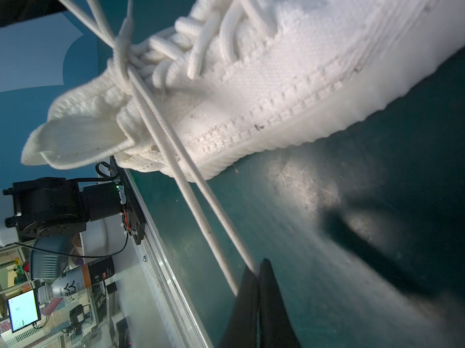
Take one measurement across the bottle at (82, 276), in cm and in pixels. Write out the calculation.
Physical size ≈ 6.3 cm
Edges: (78, 267), (87, 287)
Size in the image = √((87 - 78)² + (287 - 267)²) = 22 px
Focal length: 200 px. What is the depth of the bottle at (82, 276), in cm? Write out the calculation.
Distance = focal length · physical size / size in the image = 200 · 6.3 / 22 = 57.3 cm
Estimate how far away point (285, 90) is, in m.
0.078
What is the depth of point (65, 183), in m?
0.333
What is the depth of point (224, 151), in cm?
11.3
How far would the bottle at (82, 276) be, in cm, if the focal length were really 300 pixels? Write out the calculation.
Distance = focal length · physical size / size in the image = 300 · 6.3 / 22 = 85.9 cm
